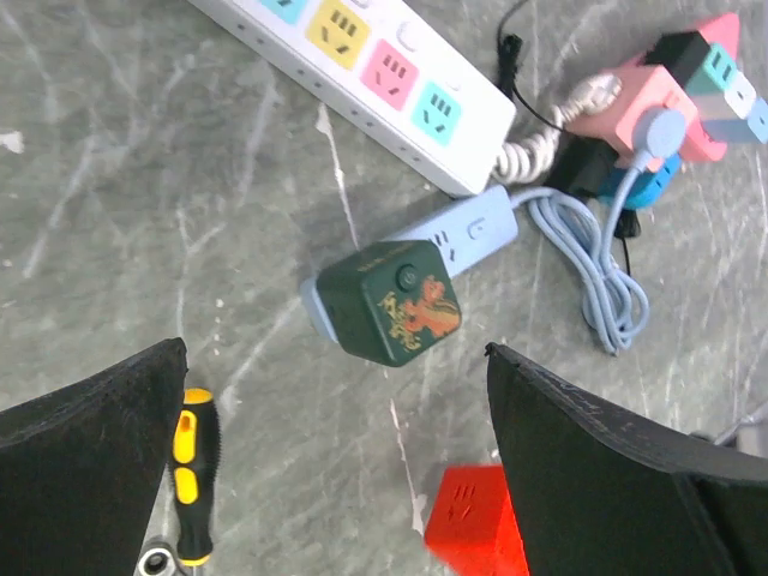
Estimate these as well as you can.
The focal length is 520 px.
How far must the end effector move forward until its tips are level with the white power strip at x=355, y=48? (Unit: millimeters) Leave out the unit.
235
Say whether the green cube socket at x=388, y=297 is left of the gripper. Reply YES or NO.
NO.
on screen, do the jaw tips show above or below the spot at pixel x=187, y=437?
Above.
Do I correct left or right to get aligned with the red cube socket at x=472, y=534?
right
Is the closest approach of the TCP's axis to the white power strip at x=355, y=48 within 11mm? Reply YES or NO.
NO.
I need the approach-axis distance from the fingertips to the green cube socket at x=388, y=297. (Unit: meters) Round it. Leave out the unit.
0.09
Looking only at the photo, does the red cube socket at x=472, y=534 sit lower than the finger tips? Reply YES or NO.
YES.
